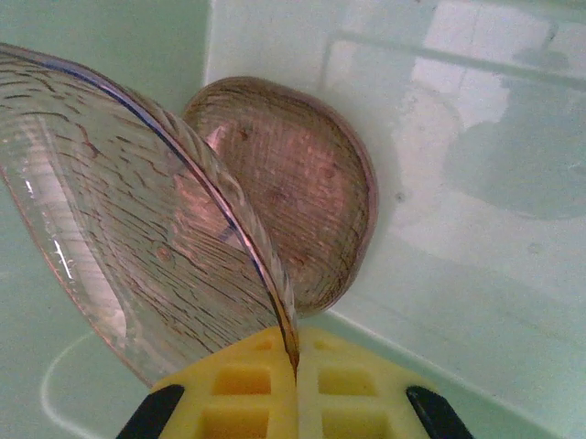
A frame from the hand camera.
**Question:** What is the depth value of the spot at pixel (172,206)?
A: 19.3in
B: 9.8in
C: 37.8in
D: 5.0in
**Answer:** D

**Question:** Identify the one closer to the camera: the spot at pixel (45,156) or the spot at pixel (330,27).
A: the spot at pixel (330,27)
B: the spot at pixel (45,156)
**Answer:** B

**Question:** Tell me how far into the scene the spot at pixel (530,262) sits, measured from the camera.
A: 7.1in
B: 3.5in
C: 1.7in
**Answer:** A

**Question:** What's the camera depth reading for the spot at pixel (363,254)?
A: 13.6in
B: 8.3in
**Answer:** B

**Question:** For the log: distance between the spot at pixel (363,254) and the spot at pixel (172,206)?
A: 4.8in
B: 8.1in
**Answer:** A

**Question:** Camera distance of the spot at pixel (273,148)?
A: 8.9in
B: 16.9in
**Answer:** A

